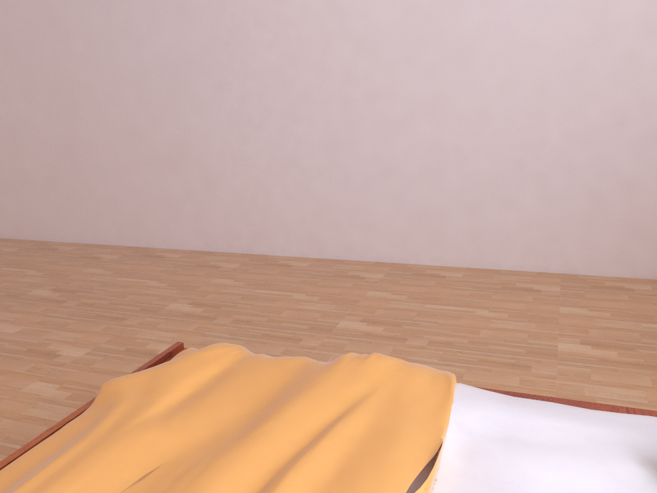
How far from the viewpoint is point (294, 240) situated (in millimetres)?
3308

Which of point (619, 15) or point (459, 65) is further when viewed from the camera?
point (459, 65)

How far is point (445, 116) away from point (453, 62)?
0.25 meters

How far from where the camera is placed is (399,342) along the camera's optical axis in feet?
7.09

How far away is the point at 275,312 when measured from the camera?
2508 mm

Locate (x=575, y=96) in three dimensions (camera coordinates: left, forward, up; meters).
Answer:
(-1.09, 2.61, 0.66)

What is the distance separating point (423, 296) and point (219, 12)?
1.84 meters

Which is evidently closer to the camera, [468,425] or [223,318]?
[468,425]

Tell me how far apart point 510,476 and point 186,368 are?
0.70 meters

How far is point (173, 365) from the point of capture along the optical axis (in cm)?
129

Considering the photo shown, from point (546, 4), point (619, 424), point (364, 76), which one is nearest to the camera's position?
point (619, 424)

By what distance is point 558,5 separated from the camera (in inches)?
100

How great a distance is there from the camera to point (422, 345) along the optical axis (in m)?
2.12

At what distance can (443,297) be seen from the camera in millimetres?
2589

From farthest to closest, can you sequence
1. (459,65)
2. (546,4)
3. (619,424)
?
(459,65), (546,4), (619,424)

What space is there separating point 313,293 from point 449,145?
972mm

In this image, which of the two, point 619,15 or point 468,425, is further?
point 619,15

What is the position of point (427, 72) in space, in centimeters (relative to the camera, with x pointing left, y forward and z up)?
(-47, 281, 83)

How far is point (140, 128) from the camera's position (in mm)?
3494

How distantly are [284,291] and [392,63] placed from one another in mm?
1214

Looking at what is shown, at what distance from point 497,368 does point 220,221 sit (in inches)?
78.9

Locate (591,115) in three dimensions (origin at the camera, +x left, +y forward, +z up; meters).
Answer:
(-1.16, 2.60, 0.58)

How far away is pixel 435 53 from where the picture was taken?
278 centimetres
